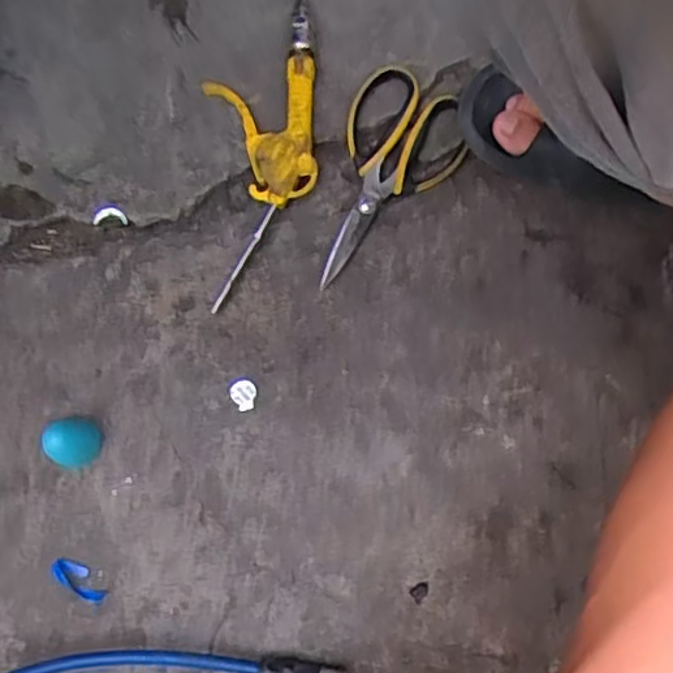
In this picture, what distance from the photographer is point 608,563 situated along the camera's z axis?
11.79 inches

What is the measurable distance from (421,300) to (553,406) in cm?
13.6

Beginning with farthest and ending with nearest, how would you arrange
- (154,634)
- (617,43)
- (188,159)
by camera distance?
(188,159), (154,634), (617,43)

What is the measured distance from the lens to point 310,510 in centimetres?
58.1

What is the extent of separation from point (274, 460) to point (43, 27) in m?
0.463

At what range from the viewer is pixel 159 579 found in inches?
22.87

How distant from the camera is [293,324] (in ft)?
2.014

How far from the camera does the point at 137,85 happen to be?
2.247 feet

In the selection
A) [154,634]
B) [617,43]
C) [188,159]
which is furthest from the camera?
[188,159]

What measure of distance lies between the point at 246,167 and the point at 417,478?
0.301 metres

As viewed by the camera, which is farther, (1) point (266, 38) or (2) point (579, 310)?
(1) point (266, 38)

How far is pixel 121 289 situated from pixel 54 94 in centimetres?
19.8

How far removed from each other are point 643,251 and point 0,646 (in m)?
0.601

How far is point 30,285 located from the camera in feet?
2.103

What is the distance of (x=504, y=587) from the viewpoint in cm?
55.9

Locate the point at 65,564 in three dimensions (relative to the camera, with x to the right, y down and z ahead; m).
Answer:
(-0.214, 0.181, 0.587)

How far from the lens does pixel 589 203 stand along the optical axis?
597 millimetres

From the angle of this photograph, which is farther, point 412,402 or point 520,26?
point 412,402

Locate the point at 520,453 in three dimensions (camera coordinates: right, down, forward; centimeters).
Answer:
(14.5, 9.3, 57.5)

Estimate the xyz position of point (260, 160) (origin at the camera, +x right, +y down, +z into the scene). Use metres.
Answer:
(-0.062, -0.145, 0.619)

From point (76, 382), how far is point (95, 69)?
29.5cm

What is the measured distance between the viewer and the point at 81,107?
682 millimetres

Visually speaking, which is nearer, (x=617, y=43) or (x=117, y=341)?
(x=617, y=43)
